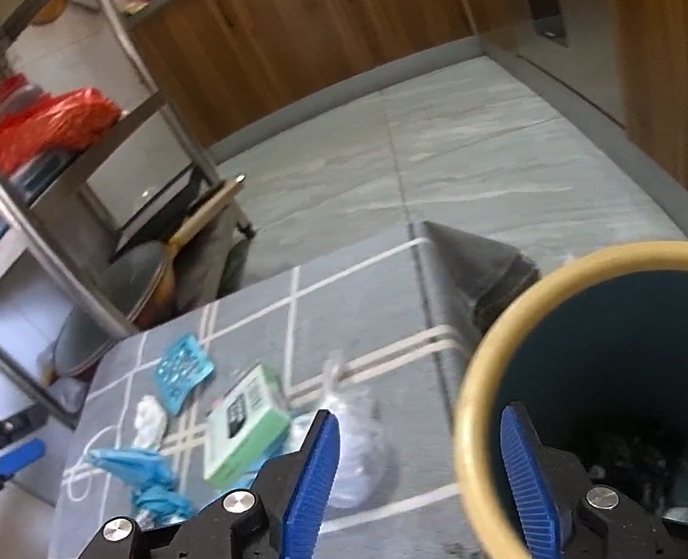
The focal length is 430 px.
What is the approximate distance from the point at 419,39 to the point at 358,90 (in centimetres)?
31.2

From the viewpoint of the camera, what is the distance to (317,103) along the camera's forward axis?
1.621m

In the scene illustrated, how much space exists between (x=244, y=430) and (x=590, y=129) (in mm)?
877

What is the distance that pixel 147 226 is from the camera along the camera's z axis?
92.7cm

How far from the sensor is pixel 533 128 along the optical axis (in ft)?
3.025

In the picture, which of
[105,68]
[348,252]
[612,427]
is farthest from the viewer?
[105,68]

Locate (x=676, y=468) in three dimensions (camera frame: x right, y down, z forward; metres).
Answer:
(0.328, 0.190, 0.304)

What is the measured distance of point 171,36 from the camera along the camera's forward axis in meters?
1.406

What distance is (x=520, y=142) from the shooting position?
0.900m

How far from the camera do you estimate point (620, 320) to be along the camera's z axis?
26.7 centimetres

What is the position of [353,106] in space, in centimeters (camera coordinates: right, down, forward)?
(1.8, -66.0, 155.4)

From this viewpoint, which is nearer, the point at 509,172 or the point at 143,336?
the point at 143,336

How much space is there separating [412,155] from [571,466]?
1.056 meters

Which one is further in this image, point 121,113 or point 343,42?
point 343,42

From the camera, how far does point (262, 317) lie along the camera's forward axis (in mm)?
446

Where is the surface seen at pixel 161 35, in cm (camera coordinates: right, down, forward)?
(-76.7, -96.5, 139.7)

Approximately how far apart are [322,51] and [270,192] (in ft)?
2.120

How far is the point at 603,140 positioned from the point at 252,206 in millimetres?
965

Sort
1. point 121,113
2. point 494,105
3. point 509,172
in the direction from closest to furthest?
point 121,113, point 509,172, point 494,105

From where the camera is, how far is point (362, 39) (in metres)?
1.447

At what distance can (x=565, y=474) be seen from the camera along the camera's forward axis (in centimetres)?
7.5

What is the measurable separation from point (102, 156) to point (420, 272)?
0.581 m

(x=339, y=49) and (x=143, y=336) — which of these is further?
(x=339, y=49)
